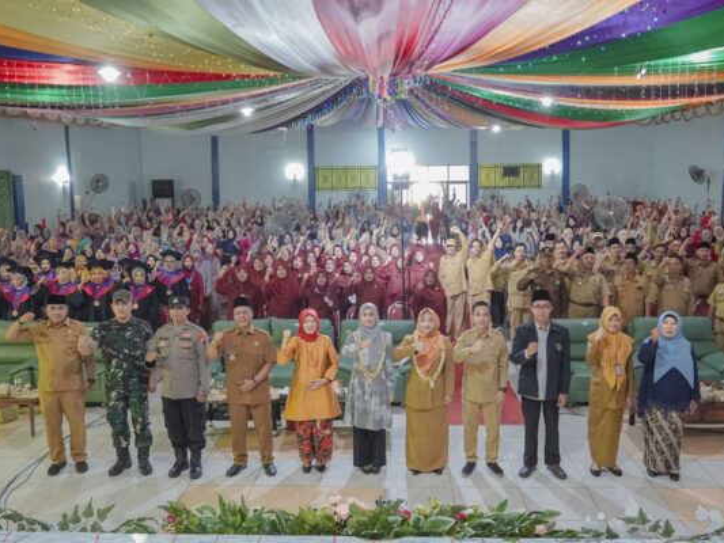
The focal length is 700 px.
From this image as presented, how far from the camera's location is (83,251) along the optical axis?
11.1m

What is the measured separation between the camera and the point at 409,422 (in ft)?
18.0

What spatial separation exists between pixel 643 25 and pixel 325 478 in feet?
13.7

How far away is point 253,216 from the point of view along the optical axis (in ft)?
53.0

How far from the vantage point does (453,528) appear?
115 inches

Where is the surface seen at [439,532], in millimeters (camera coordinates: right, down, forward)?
(316, 1067, 2875)

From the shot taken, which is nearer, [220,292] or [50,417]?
[50,417]

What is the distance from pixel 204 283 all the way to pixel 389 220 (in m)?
5.65

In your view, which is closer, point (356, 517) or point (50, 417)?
point (356, 517)

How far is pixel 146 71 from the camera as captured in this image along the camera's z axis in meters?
6.83

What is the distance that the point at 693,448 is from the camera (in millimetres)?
5991

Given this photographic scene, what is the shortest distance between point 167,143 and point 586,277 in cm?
1549

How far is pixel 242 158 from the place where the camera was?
2065cm

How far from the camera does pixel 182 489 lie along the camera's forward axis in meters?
5.35

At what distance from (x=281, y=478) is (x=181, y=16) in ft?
11.4

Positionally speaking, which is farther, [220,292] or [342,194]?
[342,194]

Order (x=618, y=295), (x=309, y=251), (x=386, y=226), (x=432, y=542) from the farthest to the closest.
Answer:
1. (x=386, y=226)
2. (x=309, y=251)
3. (x=618, y=295)
4. (x=432, y=542)

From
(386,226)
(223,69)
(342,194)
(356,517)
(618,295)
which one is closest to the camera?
(356,517)

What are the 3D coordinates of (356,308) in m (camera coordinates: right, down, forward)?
(-0.07, 0.50, 9.37)

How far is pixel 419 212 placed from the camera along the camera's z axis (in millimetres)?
15579

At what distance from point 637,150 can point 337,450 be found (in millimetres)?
16680

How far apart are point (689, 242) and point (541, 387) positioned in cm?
649

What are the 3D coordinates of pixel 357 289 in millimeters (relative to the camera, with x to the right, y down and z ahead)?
(-53, 237, 9102)
